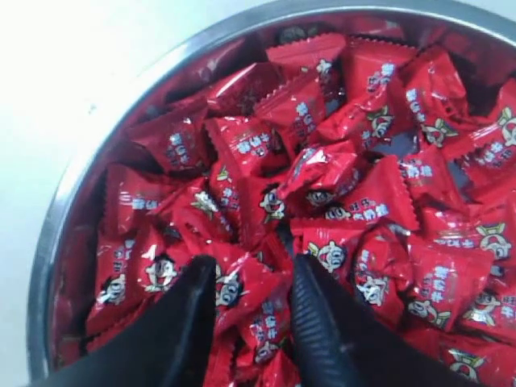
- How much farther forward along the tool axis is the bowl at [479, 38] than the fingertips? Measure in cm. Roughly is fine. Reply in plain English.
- The forward offset of the bowl at [479, 38] from the gripper's fingertips along the tool axis is 5 cm.
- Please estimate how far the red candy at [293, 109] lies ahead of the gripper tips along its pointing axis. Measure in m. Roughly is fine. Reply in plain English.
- The fingertips would come level with the red candy at [293, 109] after a forward move of 0.05 m.
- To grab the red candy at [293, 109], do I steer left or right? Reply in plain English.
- To center on the red candy at [293, 109], the arm must translate right.
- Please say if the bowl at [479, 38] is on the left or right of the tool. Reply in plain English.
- From the hand's current position, the bowl at [479, 38] is to the right.
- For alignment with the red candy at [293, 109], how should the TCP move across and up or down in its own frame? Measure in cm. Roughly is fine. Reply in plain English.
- The in-plane displacement from the gripper axis to the red candy at [293, 109] amounts to 1 cm to the right and 4 cm up.
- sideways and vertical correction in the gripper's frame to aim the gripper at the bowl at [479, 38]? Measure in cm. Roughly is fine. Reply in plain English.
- To center the bowl at [479, 38] on the tool axis, the gripper moves 8 cm to the right and 7 cm up.
